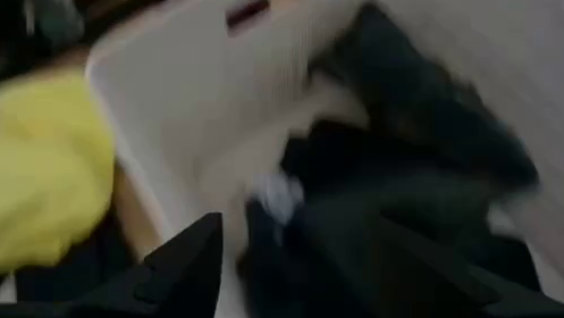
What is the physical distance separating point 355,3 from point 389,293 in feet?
0.950

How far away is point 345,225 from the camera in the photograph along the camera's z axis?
25.1cm

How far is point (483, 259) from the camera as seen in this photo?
274 millimetres

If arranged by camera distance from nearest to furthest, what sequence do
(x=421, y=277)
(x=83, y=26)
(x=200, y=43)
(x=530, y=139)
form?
(x=421, y=277) < (x=200, y=43) < (x=530, y=139) < (x=83, y=26)

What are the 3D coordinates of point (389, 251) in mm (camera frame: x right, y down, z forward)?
(24, 21, 86)

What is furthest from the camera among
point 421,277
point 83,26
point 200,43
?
point 83,26

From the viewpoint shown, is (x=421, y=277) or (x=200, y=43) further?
(x=200, y=43)

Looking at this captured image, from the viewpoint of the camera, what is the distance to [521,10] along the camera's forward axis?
0.280 m

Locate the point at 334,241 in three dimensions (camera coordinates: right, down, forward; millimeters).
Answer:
(34, 55, 246)

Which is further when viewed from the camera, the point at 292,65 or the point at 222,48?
the point at 292,65

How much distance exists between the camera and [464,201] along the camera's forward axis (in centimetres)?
26.5

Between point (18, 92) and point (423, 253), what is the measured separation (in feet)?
1.454

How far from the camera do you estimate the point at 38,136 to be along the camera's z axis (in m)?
0.359

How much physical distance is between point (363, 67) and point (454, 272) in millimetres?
262

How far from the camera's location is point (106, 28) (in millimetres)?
514

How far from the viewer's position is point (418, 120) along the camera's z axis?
0.963 ft

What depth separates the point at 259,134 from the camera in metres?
0.379

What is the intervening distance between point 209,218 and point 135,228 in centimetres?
35.1

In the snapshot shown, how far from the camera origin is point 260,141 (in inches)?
14.86

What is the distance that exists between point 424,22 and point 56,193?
387 mm

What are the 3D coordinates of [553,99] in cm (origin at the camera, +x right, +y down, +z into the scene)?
(20.0, -4.4, 28.6)

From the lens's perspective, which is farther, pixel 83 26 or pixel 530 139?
pixel 83 26

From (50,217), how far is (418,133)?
35.3 centimetres
